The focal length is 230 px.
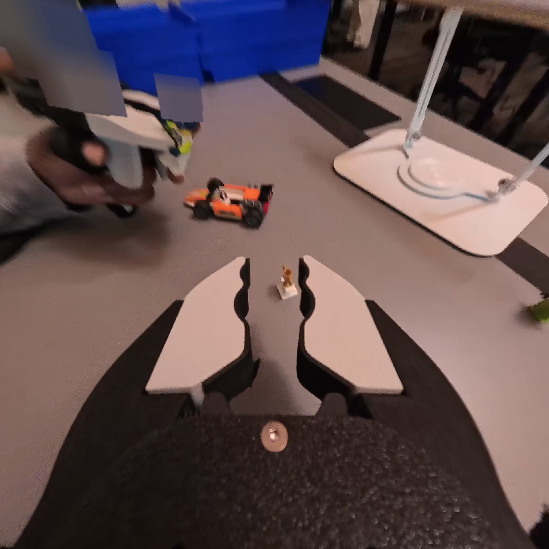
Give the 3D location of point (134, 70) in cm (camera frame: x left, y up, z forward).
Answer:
(26.8, 39.0, 44.1)

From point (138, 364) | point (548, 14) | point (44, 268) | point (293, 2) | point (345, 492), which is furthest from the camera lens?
point (293, 2)

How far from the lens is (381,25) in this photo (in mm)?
1753

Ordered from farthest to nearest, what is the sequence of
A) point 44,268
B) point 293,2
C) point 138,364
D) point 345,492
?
point 293,2, point 44,268, point 138,364, point 345,492

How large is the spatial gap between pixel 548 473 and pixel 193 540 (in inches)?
9.07

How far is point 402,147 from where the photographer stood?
1.132 ft

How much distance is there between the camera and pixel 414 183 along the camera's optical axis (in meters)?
0.292

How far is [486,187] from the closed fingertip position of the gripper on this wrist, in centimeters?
31.4

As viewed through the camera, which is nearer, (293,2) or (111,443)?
(111,443)

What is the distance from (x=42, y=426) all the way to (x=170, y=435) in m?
0.199

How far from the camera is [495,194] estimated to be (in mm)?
274

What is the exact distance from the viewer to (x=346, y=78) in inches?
20.07

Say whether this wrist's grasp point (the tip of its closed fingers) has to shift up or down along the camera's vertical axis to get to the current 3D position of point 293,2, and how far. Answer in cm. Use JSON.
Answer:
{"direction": "up", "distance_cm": 67.6}

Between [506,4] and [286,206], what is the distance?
9.08 inches

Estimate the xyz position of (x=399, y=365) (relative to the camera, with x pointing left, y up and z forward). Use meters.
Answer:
(-0.037, -0.027, 0.068)

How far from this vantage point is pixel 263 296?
0.219 metres

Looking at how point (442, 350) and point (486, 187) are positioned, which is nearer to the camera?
point (442, 350)

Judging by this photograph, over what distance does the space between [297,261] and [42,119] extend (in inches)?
22.51

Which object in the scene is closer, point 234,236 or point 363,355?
point 363,355

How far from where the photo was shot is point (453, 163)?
31.6cm

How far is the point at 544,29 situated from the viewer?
3.723 ft

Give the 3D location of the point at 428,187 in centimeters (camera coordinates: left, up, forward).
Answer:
(-19.1, 10.9, 28.6)

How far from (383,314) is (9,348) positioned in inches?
11.52

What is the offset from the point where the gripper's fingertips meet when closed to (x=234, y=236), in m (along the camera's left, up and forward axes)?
(0.046, 0.035, 0.117)

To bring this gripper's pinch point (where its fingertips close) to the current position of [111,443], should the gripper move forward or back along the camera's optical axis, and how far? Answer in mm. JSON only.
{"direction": "back", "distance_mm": 92}

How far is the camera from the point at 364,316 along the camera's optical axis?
8.6 centimetres

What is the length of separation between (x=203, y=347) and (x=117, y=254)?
23.5cm
